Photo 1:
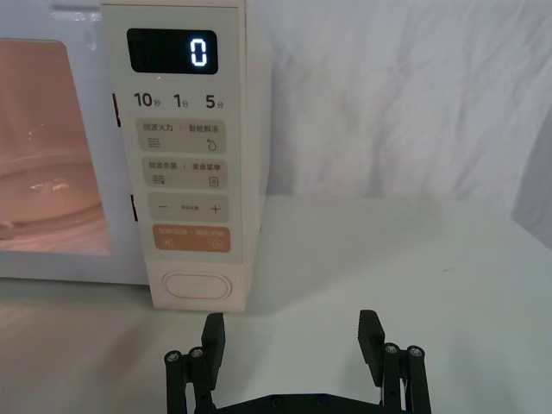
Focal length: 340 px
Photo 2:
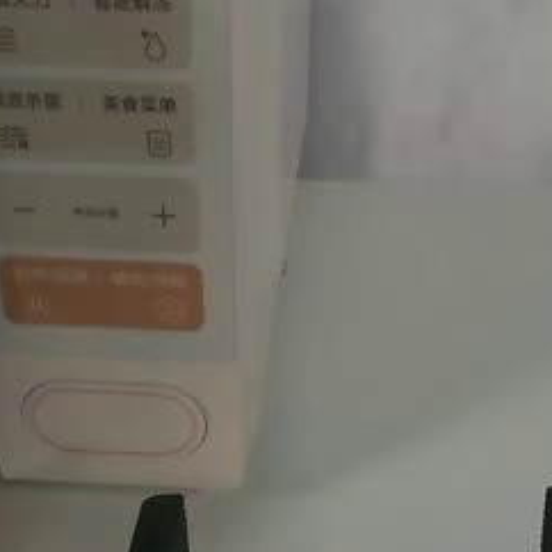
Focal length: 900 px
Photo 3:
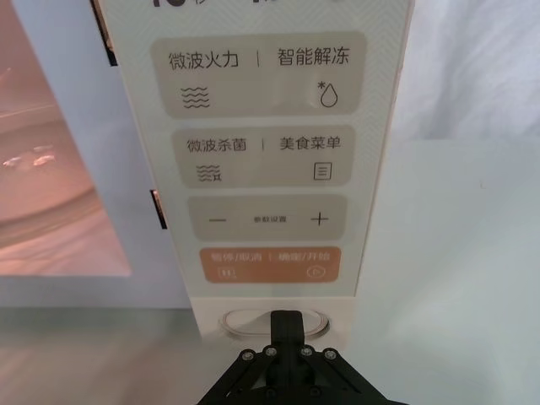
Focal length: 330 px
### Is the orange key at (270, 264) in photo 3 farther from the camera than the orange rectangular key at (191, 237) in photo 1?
No.

